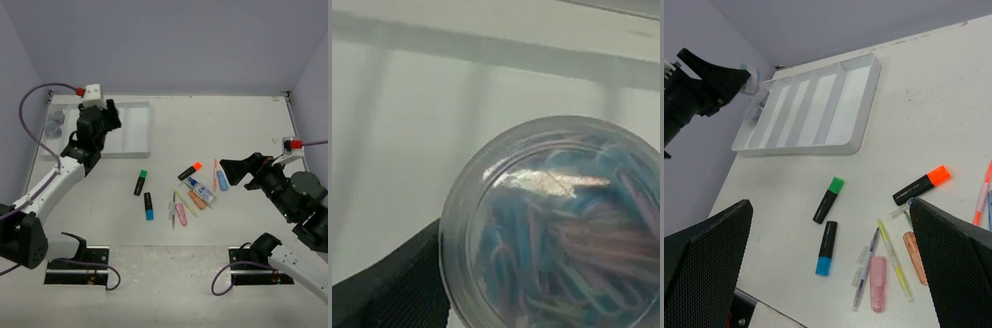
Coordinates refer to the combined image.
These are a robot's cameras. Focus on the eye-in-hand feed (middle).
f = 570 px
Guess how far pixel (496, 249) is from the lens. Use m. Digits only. 0.124
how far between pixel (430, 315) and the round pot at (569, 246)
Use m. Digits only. 0.034
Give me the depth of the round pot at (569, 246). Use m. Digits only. 0.120
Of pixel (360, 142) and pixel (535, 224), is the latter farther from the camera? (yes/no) no
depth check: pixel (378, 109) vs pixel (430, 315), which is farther pixel (378, 109)
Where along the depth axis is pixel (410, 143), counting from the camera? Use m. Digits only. 0.431
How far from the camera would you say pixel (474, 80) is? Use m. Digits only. 0.457
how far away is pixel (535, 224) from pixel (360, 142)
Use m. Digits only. 0.326
